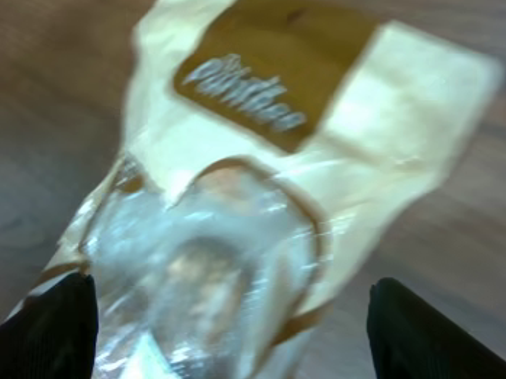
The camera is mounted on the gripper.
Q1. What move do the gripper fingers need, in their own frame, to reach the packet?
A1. Right by 0.02 meters; up by 0.00 meters; forward by 0.09 meters

